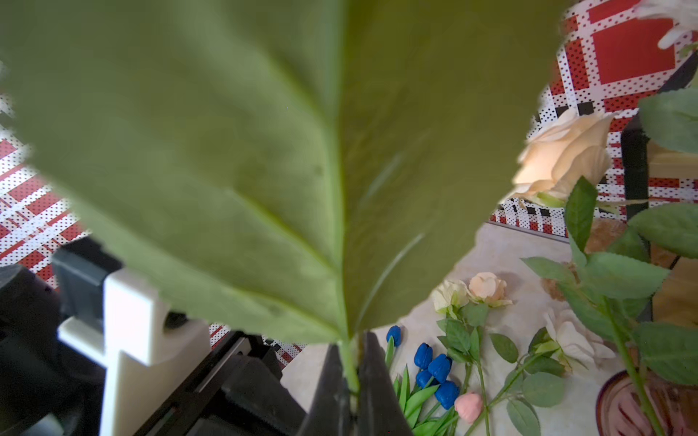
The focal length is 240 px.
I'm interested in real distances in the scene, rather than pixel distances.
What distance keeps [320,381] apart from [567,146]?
181mm

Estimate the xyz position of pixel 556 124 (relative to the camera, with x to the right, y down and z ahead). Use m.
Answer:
(0.133, -0.055, 0.158)

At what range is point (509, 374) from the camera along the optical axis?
0.41 meters

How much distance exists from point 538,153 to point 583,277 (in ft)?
0.29

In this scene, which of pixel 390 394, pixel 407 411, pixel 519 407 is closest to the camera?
pixel 390 394

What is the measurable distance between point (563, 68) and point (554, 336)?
0.39 m

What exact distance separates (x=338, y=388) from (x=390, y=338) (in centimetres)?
56.9

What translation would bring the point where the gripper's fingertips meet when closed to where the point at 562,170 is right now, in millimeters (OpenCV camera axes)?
(133, -76, 59)

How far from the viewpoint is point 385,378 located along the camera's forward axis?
0.07m

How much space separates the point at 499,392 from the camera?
396 millimetres

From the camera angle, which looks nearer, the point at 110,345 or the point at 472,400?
the point at 110,345

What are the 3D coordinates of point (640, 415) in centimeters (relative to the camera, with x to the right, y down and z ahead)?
(22.0, 14.3, 18.6)

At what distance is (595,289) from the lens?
17.2 cm

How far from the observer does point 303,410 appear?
0.13 meters

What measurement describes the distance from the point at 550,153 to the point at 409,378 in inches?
19.00

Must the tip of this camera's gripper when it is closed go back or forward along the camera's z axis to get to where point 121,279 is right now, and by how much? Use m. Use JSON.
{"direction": "back", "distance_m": 0.019}

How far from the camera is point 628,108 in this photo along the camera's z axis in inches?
13.70

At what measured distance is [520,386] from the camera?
37.8 centimetres

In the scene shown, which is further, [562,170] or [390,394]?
[562,170]

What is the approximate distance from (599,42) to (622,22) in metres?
0.03

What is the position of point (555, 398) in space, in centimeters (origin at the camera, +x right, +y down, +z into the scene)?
(29.2, 24.6, 34.9)

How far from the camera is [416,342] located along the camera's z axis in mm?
549

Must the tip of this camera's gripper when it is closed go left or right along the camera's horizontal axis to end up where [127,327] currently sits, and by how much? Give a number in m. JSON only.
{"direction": "left", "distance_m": 0.078}

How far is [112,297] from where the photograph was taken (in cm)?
7.8

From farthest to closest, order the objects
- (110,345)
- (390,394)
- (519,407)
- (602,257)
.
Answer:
(519,407)
(602,257)
(110,345)
(390,394)

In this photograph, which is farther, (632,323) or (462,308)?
(462,308)

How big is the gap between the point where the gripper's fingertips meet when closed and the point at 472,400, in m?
0.42
